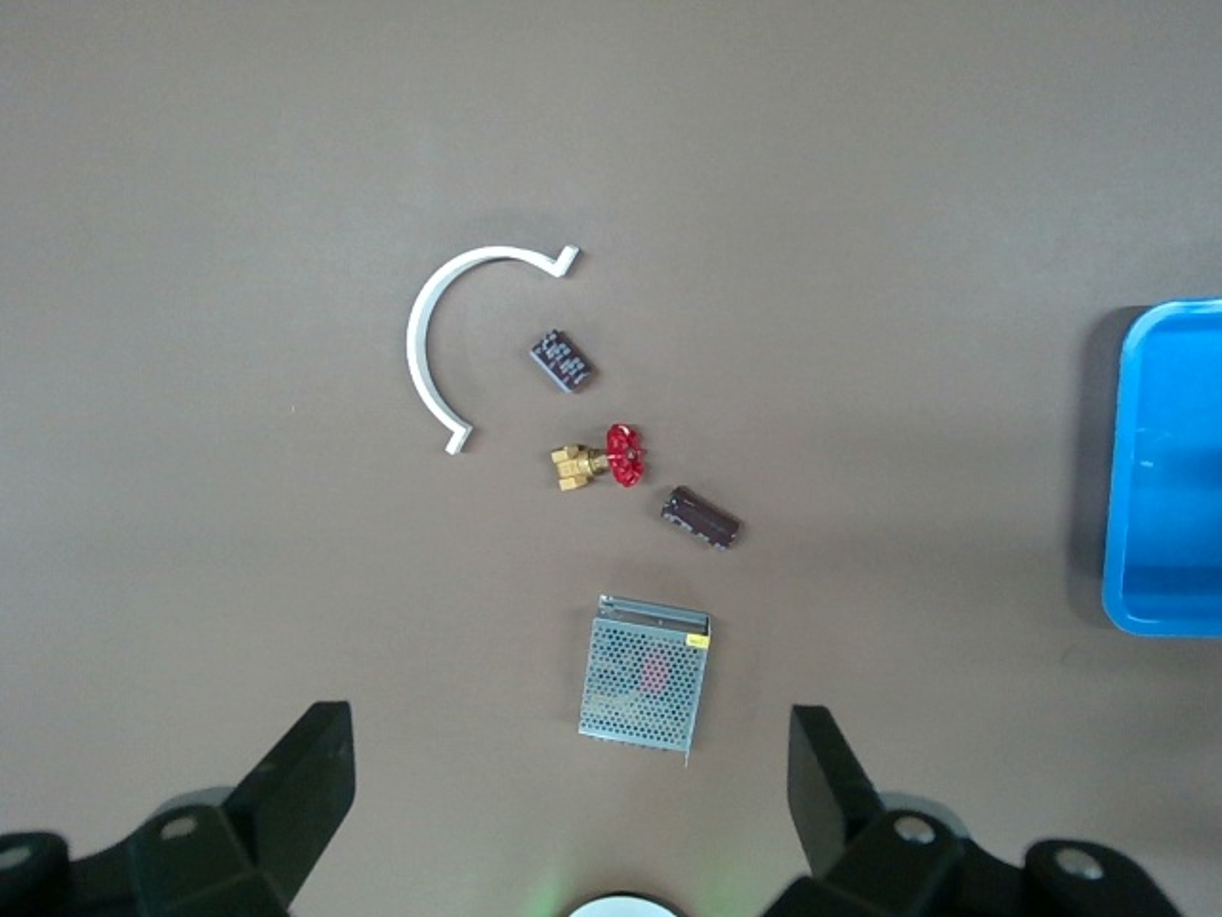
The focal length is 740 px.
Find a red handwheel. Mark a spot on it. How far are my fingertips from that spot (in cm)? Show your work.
Where the fingertips would meet: pixel (570, 746), depth ≈ 16.4 cm
Red handwheel: pixel (625, 457), depth ≈ 59.2 cm
Forward = object depth - fingertip depth = 59.2 - 16.4 = 42.8 cm
Right of the fingertips ≈ 1.7 cm
Down from the fingertips ≈ -7.0 cm
Straight-line distance = √(forward² + right² + down²) = √(42.8² + 1.7² + (-7.0)²) = 43.4 cm
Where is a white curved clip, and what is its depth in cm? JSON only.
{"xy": [558, 266], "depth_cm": 59.3}
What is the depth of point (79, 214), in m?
0.65
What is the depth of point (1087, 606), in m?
0.62
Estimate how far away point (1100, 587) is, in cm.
61.8
